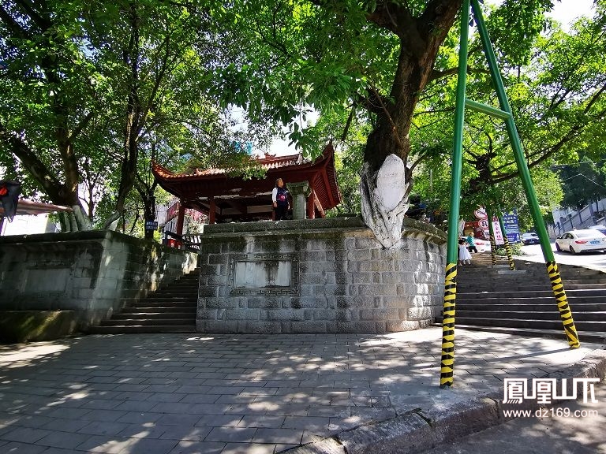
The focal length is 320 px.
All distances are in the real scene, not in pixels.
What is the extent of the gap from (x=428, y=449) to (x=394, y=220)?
15.3ft

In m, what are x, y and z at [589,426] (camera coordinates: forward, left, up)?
(2.57, -2.33, -1.62)

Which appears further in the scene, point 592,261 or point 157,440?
point 592,261

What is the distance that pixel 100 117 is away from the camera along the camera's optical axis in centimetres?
787

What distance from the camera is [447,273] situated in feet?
10.8

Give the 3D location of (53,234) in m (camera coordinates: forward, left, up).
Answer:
(8.36, 6.61, -0.20)

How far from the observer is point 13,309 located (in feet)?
27.7

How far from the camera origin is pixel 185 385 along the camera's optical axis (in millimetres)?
3588

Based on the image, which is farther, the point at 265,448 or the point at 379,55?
the point at 379,55

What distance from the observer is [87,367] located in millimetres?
4590

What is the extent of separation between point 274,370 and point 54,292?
7468 mm

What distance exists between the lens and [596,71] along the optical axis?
10.4 m

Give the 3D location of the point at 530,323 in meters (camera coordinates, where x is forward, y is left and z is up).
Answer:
(5.95, -4.29, -1.82)

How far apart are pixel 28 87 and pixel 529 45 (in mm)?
11096

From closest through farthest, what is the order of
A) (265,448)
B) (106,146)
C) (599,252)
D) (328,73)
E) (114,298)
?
(265,448), (328,73), (114,298), (106,146), (599,252)

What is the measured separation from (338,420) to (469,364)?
2.19 meters

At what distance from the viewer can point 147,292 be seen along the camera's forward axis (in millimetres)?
9680

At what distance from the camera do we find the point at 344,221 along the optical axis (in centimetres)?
687

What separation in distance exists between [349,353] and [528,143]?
11.6 m

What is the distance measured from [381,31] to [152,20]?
516 centimetres

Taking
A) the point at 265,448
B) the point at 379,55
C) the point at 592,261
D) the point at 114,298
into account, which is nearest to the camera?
the point at 265,448

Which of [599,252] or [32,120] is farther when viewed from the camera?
[599,252]

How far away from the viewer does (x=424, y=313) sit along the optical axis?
275 inches
